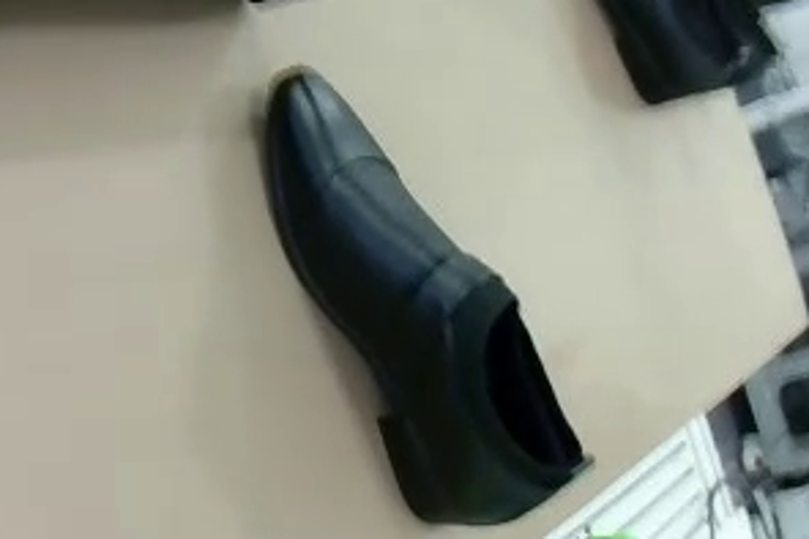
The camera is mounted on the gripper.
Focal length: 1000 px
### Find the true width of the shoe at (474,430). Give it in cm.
roughly 8.3 cm

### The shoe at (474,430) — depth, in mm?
roughly 486 mm

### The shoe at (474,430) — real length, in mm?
roughly 268 mm

